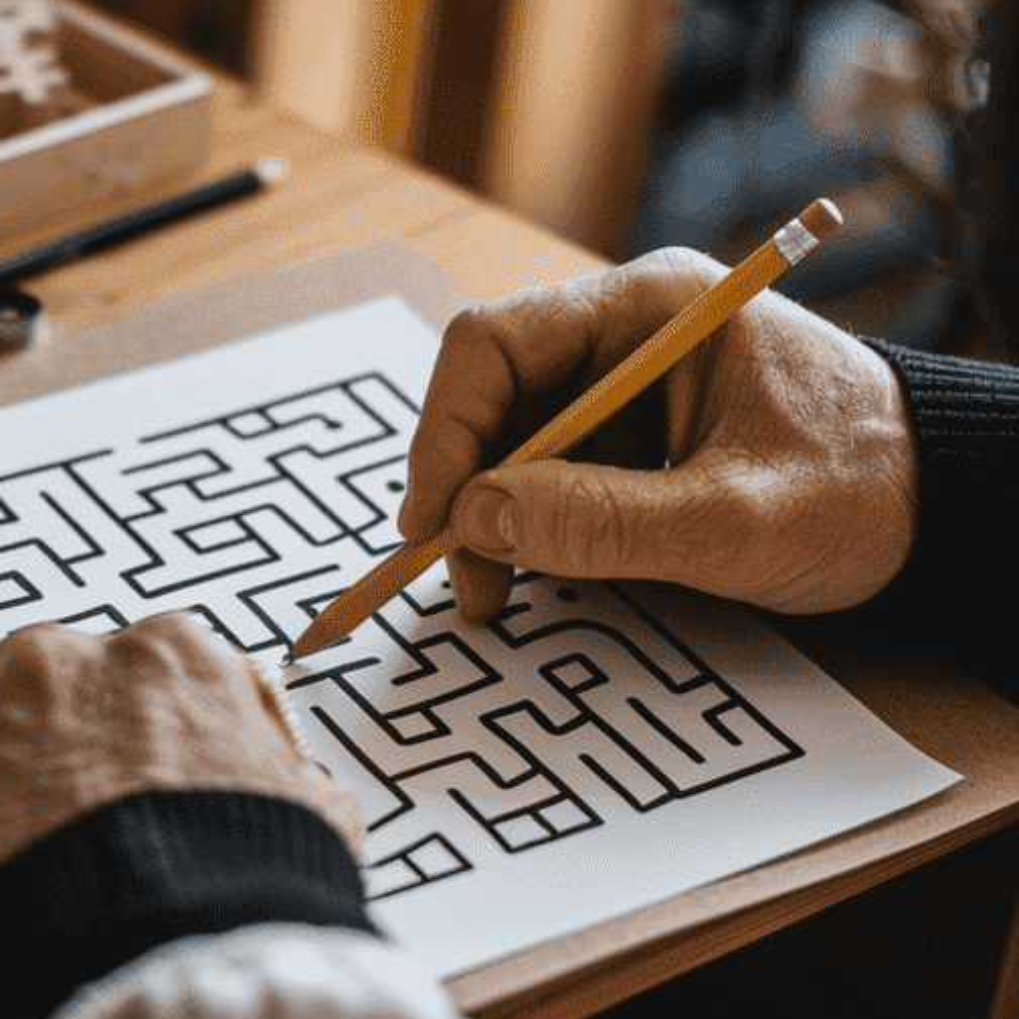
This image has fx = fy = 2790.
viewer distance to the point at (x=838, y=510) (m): 0.677
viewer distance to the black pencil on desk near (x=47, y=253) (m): 0.813
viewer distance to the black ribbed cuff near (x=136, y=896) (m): 0.557
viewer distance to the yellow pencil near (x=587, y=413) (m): 0.673
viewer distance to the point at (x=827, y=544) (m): 0.675
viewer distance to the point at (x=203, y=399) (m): 0.761
